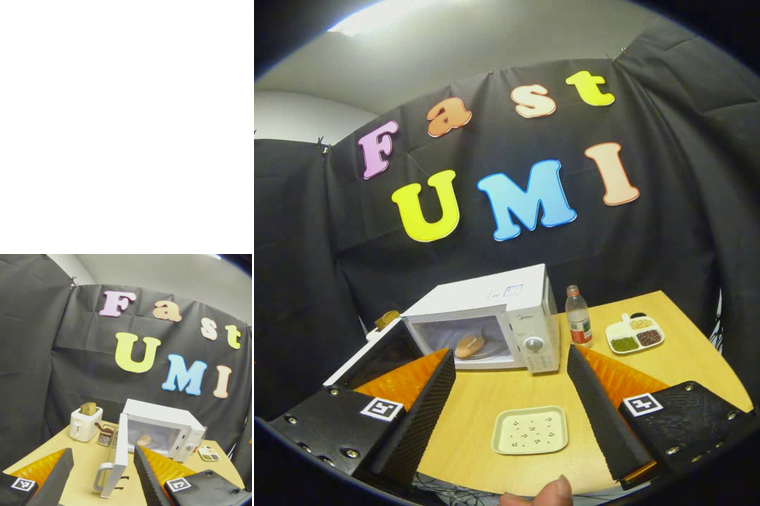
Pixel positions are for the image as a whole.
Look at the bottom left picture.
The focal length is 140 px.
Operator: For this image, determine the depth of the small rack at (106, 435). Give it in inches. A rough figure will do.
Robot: Around 27 inches
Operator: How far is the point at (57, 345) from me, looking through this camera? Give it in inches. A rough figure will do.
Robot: Around 39 inches
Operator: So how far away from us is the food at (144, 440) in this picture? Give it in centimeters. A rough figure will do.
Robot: Around 73 centimeters
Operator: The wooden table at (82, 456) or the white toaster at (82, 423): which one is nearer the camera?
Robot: The wooden table
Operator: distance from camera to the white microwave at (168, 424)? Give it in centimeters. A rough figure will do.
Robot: Around 60 centimeters
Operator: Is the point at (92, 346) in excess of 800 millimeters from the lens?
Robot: Yes
